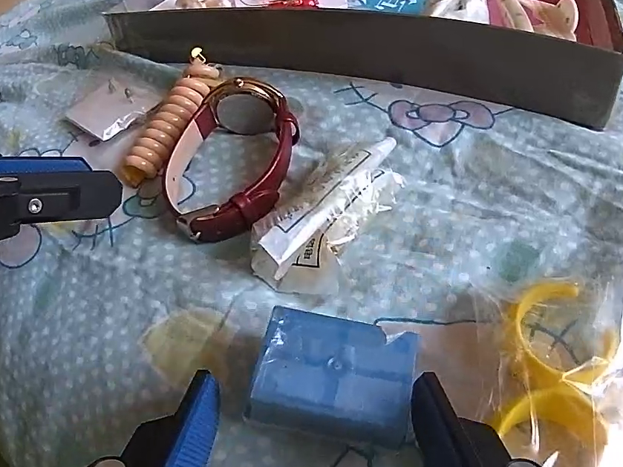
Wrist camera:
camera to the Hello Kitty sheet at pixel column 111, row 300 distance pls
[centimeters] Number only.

16.2

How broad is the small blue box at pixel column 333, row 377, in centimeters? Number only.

4.0

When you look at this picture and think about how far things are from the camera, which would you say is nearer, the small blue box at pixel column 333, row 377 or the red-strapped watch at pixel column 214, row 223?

small blue box

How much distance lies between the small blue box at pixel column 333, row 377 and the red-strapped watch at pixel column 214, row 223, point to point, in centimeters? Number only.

8.0

